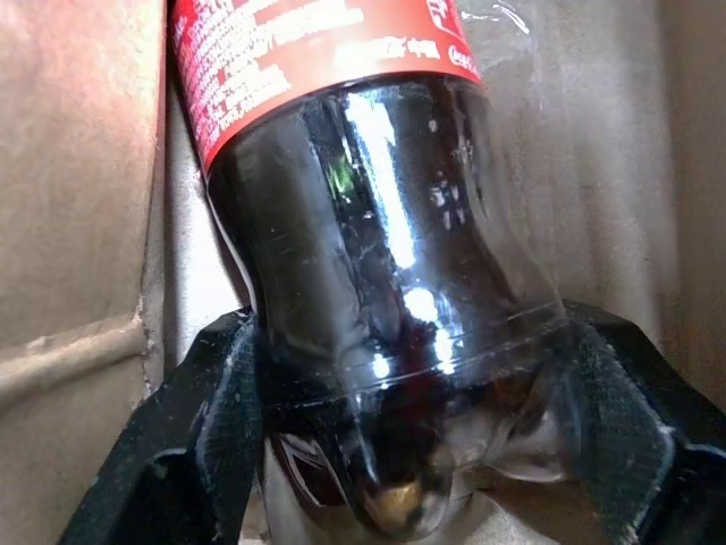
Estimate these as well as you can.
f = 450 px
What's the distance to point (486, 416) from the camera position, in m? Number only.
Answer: 0.070
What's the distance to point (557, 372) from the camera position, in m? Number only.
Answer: 0.076
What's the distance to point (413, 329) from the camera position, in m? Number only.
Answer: 0.068
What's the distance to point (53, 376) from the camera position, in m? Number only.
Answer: 0.065
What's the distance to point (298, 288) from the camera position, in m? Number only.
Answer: 0.075
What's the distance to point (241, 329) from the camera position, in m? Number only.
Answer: 0.081
